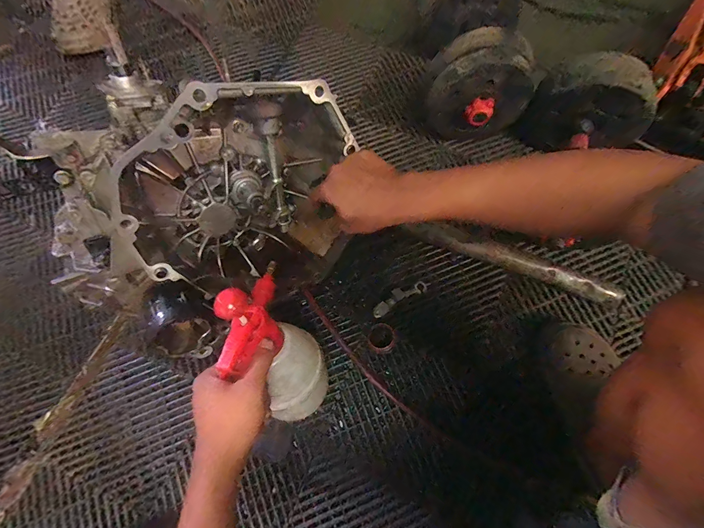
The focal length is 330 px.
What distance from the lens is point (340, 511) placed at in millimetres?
506

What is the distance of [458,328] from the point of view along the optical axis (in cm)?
58.4

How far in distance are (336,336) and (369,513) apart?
0.268 m

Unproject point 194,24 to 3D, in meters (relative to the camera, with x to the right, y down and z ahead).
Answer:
(-0.356, -0.542, 0.750)

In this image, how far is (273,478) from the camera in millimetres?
522

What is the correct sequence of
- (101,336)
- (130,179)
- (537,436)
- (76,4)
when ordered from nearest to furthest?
(130,179) → (537,436) → (101,336) → (76,4)

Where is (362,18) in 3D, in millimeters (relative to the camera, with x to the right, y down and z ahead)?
(38, -864, 1163)

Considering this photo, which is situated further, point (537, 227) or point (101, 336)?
point (101, 336)

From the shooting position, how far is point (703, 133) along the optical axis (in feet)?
1.863

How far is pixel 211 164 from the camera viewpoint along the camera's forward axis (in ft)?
1.507

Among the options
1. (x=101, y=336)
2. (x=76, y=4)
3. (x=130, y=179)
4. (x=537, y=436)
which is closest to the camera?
(x=130, y=179)

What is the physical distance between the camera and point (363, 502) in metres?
0.508

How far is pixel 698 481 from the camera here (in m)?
0.214

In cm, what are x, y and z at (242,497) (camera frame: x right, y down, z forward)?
(-17.0, 36.3, 51.3)

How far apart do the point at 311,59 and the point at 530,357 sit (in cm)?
74.4

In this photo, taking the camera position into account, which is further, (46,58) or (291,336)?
(46,58)

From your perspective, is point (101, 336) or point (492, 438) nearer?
point (492, 438)

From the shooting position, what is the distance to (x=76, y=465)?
523mm

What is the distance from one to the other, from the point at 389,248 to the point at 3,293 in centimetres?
70.0

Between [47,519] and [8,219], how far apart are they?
531 millimetres

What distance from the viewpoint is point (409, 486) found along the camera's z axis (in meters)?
0.510

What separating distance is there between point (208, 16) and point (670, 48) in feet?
3.102

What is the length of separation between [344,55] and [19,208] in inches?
28.79
